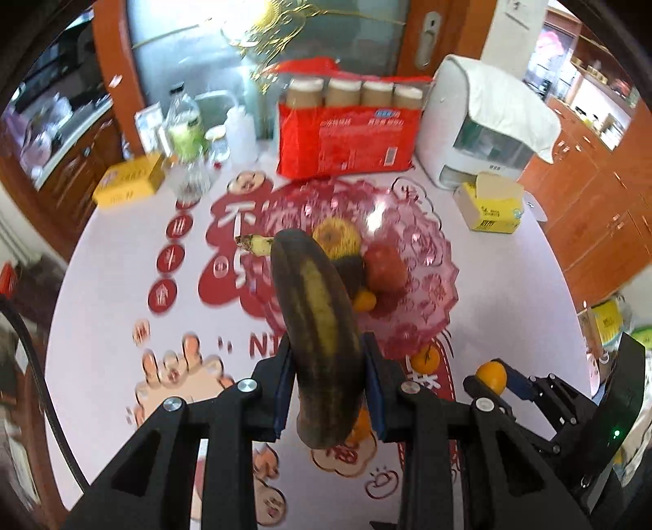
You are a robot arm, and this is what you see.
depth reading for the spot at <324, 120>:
35.6 cm.
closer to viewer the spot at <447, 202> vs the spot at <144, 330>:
The spot at <144, 330>.
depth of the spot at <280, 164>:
44.0 cm.
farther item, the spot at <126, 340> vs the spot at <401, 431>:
The spot at <126, 340>.
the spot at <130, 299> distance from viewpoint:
31.9 cm.
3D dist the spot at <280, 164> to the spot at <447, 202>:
35.3 cm.
